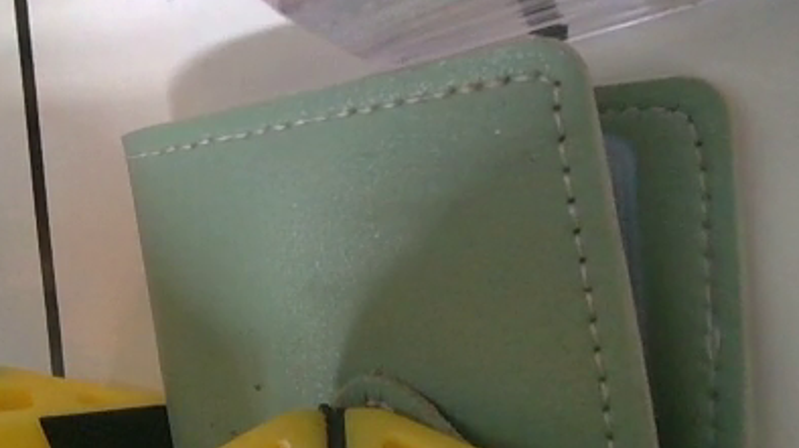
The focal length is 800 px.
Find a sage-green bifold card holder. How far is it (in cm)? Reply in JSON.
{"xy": [406, 228], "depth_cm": 7.9}
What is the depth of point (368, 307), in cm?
8.3
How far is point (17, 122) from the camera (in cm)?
13.7
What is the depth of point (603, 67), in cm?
8.1
